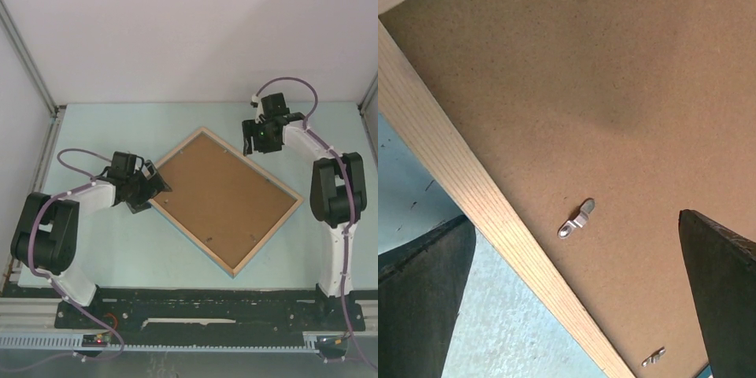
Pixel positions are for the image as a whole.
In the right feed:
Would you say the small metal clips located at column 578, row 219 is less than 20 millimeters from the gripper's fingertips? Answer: No
